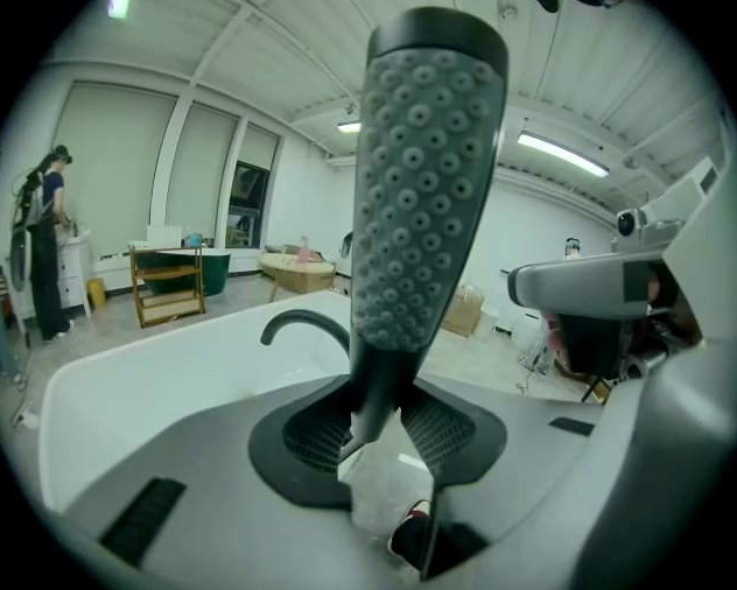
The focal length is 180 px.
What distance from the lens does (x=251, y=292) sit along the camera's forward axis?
2.227 meters

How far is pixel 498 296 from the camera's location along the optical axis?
2471mm

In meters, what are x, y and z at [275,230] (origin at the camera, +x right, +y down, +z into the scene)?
(-1.691, -1.177, 2.893)

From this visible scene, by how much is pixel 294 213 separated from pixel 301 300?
2822 millimetres

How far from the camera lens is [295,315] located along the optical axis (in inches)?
11.11

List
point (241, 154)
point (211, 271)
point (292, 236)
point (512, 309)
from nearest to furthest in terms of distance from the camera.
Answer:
point (211, 271) → point (241, 154) → point (512, 309) → point (292, 236)

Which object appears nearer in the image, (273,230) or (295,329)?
(295,329)

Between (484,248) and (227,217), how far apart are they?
13.912ft

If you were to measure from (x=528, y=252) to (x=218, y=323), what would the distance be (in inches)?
150.03

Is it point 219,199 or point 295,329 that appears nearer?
point 295,329

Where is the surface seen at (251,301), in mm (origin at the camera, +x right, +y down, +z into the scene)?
(-1478, 84, 1992)

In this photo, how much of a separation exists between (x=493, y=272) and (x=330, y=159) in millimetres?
3846

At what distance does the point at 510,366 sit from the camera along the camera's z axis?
1747mm

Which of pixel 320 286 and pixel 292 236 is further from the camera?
pixel 292 236

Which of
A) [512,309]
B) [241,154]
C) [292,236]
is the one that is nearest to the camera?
[241,154]

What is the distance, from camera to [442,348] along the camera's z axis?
189.5cm

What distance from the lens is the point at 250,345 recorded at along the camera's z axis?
0.739 metres

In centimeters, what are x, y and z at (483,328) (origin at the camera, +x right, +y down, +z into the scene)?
(169.0, 49.6, 230.0)

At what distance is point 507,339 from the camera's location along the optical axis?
2.524m

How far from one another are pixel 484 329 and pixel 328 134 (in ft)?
14.226

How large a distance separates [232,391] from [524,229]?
12.865 feet

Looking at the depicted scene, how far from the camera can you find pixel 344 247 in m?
2.794

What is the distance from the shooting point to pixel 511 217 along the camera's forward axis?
7.589ft
